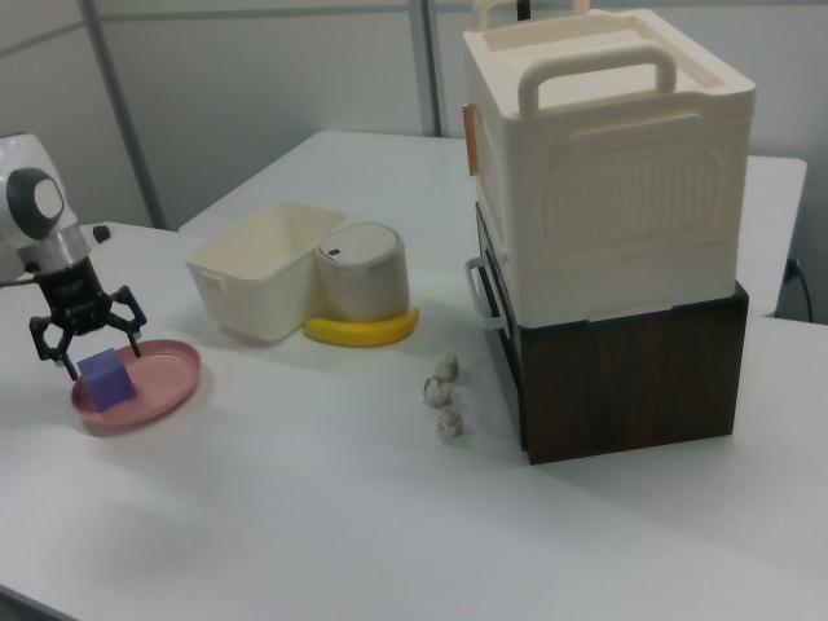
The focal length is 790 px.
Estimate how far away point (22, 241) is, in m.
0.964
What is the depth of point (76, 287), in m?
1.084
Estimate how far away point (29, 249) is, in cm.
104.6
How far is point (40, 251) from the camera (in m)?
1.047
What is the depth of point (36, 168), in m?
1.011
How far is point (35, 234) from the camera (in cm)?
96.7
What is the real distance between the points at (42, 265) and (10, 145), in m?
0.161
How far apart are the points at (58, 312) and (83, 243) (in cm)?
10.7
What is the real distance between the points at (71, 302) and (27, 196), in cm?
18.7
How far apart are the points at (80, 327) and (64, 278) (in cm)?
8.6
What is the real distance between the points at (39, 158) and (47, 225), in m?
0.109
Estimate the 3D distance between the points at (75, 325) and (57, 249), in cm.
12.0
